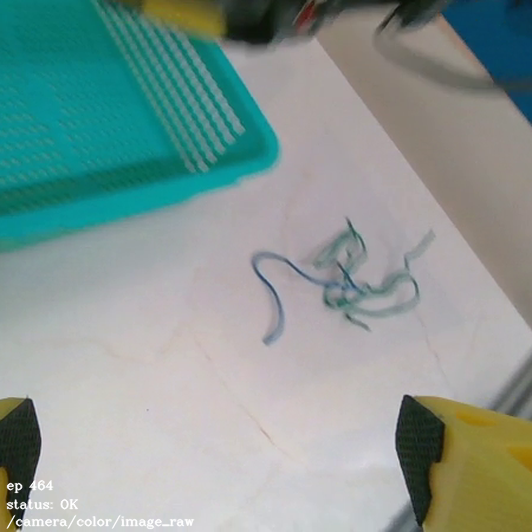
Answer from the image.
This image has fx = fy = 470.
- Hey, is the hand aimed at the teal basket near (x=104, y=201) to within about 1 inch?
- No.
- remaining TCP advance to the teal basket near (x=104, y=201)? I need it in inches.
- 7.9 inches.
